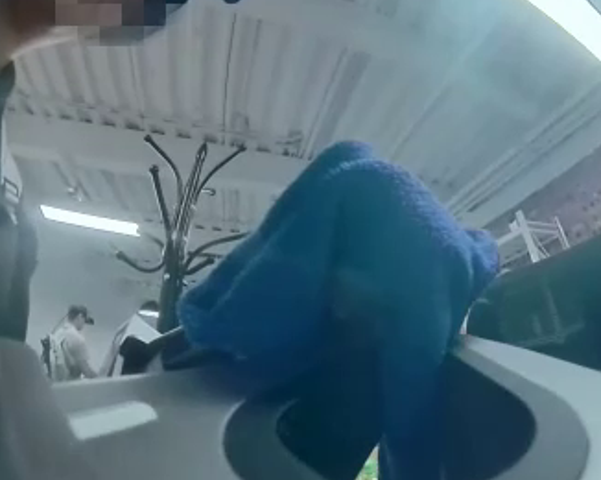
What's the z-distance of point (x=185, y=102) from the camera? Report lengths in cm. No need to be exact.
~224 cm
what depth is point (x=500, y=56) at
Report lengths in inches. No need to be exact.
~54 in
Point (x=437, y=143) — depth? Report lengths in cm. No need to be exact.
~236 cm
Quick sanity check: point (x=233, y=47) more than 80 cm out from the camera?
yes
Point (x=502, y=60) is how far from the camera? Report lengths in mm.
~1386 mm
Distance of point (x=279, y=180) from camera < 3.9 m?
yes
